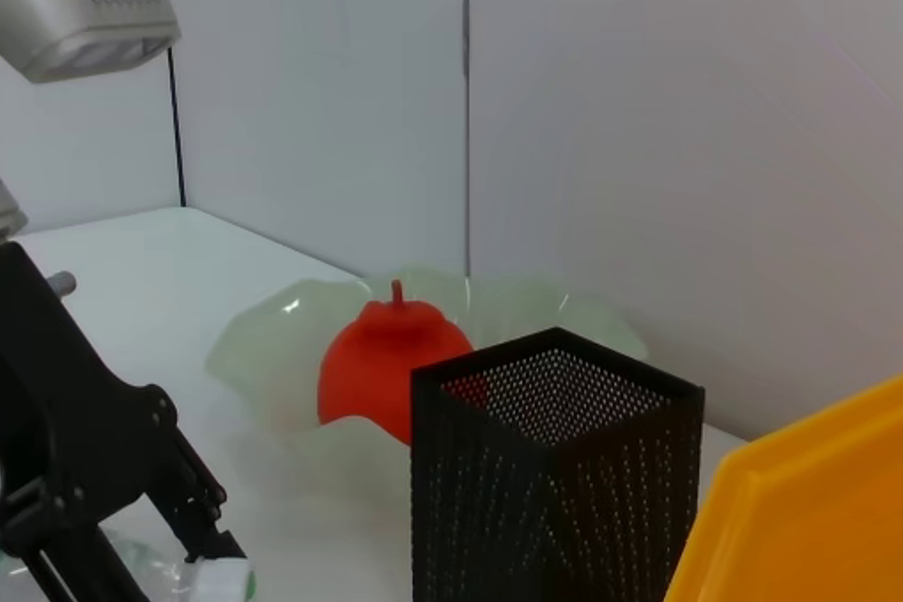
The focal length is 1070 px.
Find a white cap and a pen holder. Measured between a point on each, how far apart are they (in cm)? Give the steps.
White cap: at (225, 579), depth: about 37.6 cm
Pen holder: at (556, 455), depth: about 31.9 cm
Offset across the image: about 12.0 cm
Depth offset = 37.6 - 31.9 = 5.7 cm
Distance = sqrt(offset across the image^2 + depth offset^2) = sqrt(12.0^2 + 5.7^2) = 13.3 cm
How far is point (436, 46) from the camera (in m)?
0.693
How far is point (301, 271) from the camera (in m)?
0.834
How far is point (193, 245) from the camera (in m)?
0.909
